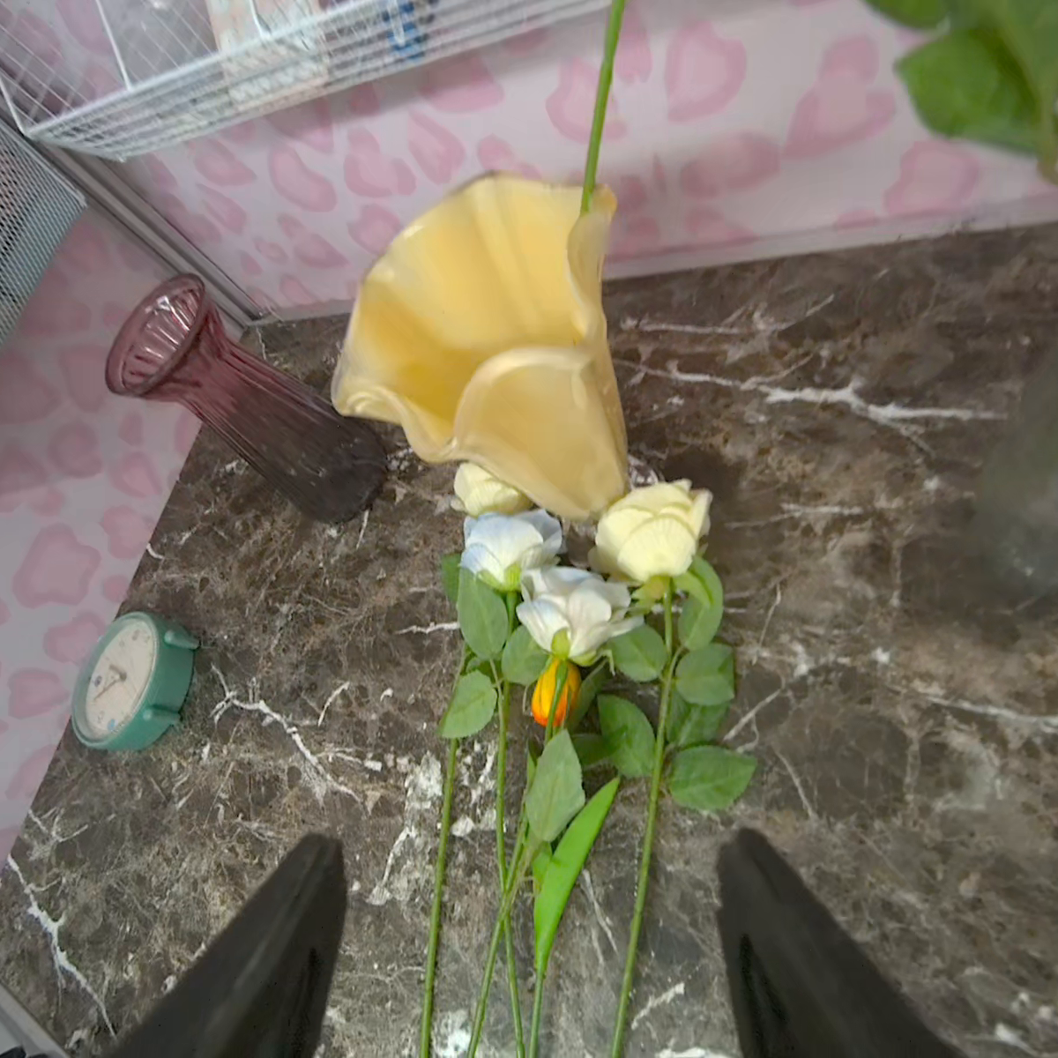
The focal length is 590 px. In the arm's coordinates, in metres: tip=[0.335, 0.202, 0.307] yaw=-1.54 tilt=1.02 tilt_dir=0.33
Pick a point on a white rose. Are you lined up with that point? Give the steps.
White rose: pixel (570, 611)
Where the gripper would land if lowered vertically: (751, 873)
Error right in the image ≈ -0.078 m
Error up in the image ≈ 0.134 m
Image right, in the arm's axes = (cos(yaw), sin(yaw)) = (cos(-1.54), sin(-1.54)) = (0.031, -1.000)
Image up, in the arm's axes = (-sin(yaw), cos(yaw)) = (1.000, 0.031)
Move = error right × image right + error up × image up = -0.078 × (0.031, -1.000) + 0.134 × (1.000, 0.031) = (0.132, 0.082) m
Goal = tip + move = (0.335, 0.202) + (0.132, 0.082) = (0.467, 0.284) m
Distance to move = √(0.132² + 0.082²) = 0.155 m
Lined up (within 0.02 m)? 0.155 ≥ 0.02, so no
